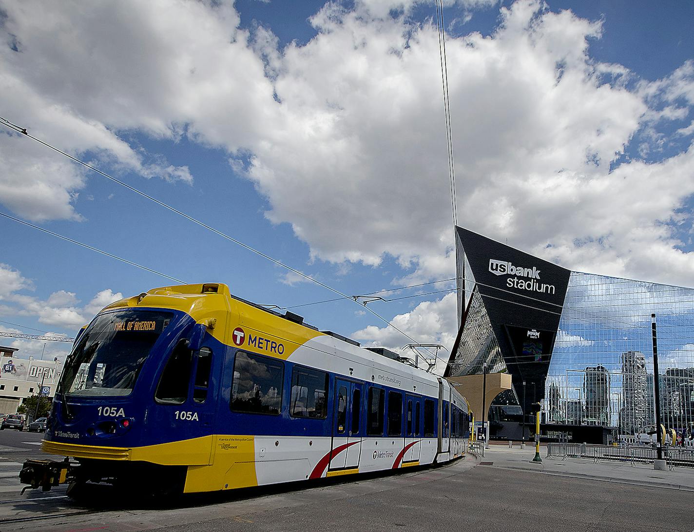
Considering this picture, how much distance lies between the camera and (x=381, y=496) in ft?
38.0

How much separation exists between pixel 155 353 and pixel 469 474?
570 inches

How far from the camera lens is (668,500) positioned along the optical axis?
14781 millimetres

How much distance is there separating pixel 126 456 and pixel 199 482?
4.34 ft

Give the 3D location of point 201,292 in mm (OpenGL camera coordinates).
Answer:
(-2506, -453, -9703)

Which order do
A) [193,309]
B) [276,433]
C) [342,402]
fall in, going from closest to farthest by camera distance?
[193,309] → [276,433] → [342,402]

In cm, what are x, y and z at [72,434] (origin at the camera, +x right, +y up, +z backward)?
(-385, -236, -789)

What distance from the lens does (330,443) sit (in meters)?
12.4

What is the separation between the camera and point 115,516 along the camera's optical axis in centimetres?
742

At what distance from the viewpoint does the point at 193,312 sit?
8695 millimetres

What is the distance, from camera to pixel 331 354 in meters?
12.5

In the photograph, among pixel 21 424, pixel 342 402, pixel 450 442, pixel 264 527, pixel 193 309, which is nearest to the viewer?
pixel 264 527

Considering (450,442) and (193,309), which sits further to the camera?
(450,442)

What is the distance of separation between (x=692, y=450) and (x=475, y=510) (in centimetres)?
3556

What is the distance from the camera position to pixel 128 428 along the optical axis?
25.3ft

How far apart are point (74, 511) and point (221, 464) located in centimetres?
212

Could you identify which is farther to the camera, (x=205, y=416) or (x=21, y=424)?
(x=21, y=424)

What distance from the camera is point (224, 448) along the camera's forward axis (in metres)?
8.95

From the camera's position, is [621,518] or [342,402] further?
[342,402]

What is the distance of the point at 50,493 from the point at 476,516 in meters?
7.19

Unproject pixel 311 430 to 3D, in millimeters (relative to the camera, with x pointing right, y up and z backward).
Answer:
(-727, -3389, -11586)

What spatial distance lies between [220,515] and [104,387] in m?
2.46

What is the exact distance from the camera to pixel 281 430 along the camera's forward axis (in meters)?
10.5
